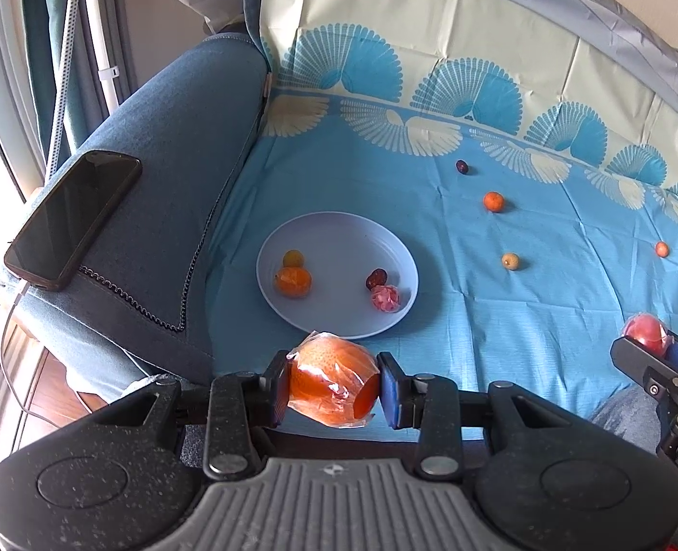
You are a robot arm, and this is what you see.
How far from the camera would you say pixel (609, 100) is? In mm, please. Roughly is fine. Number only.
638
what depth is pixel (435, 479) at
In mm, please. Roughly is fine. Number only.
57
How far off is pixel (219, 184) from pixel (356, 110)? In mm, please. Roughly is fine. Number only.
387
